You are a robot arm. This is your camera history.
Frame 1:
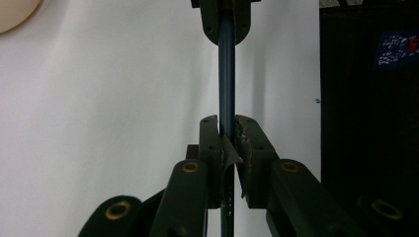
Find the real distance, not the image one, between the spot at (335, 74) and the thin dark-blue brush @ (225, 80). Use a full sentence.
The distance separating the spot at (335, 74) and the thin dark-blue brush @ (225, 80) is roughly 14.0 cm.
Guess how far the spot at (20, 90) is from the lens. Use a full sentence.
The distance from the camera to the spot at (20, 90) is 18.4 cm.
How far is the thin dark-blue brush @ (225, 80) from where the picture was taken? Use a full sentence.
The depth of the thin dark-blue brush @ (225, 80) is 9.2 cm.
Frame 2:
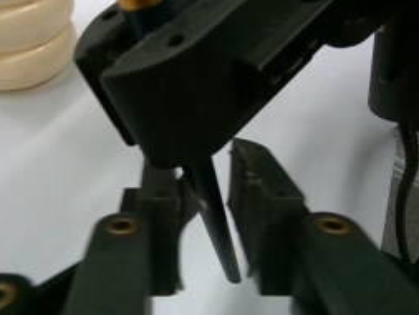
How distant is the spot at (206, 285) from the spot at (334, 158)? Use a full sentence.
The Euclidean distance from the spot at (334, 158) to the spot at (206, 285) measures 14.0 cm.
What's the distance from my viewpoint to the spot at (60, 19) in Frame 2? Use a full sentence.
The spot at (60, 19) in Frame 2 appears at a camera distance of 23.0 cm.
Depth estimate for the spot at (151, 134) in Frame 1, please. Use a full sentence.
The distance between the lens and the spot at (151, 134) in Frame 1 is 15.4 cm.
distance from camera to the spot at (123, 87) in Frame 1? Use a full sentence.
The spot at (123, 87) in Frame 1 lies at roughly 16.9 cm from the camera.
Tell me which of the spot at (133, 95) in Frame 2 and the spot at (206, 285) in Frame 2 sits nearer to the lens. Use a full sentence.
Of the spot at (133, 95) in Frame 2 and the spot at (206, 285) in Frame 2, the shallower in depth is the spot at (133, 95) in Frame 2.
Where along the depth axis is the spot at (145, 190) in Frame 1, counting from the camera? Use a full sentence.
The spot at (145, 190) in Frame 1 is at a depth of 14.4 cm.
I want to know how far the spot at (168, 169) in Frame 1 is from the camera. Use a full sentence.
The estimated depth of the spot at (168, 169) in Frame 1 from the camera is 14.5 cm.
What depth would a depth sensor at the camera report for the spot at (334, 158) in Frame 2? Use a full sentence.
The distance from the camera to the spot at (334, 158) in Frame 2 is 27.2 cm.
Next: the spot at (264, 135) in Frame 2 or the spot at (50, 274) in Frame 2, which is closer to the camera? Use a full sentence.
Out of the spot at (264, 135) in Frame 2 and the spot at (50, 274) in Frame 2, closest to the camera is the spot at (50, 274) in Frame 2.
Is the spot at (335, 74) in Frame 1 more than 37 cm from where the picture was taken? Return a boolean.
False
